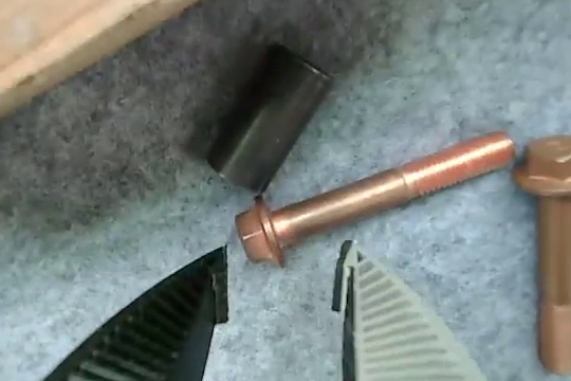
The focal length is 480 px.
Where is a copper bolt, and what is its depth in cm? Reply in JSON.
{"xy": [266, 231], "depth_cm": 12.2}
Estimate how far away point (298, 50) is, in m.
0.12
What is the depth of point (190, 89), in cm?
12.4
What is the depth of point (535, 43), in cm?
11.7
